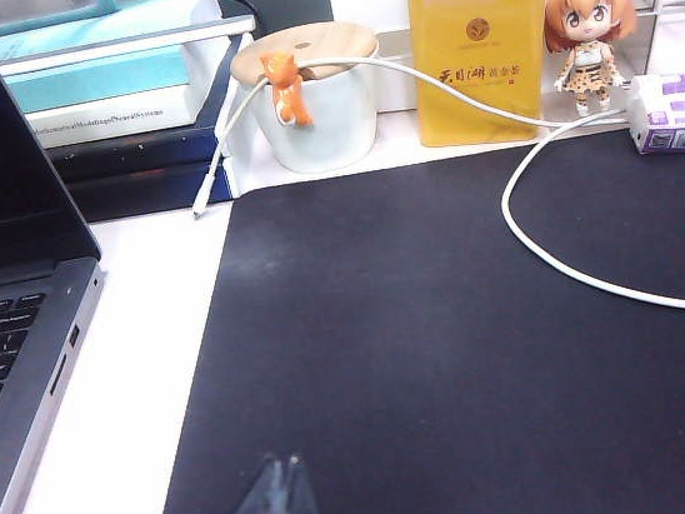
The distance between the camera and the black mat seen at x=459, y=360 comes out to 26 centimeters.
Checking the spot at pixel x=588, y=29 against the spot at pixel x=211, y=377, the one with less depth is the spot at pixel x=211, y=377.
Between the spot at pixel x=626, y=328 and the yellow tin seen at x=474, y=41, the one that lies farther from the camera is the yellow tin seen at x=474, y=41.
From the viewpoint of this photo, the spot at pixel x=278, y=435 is 24 centimeters away.
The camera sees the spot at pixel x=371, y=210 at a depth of 36 centimeters.
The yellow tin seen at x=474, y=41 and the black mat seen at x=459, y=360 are 22 centimeters apart.
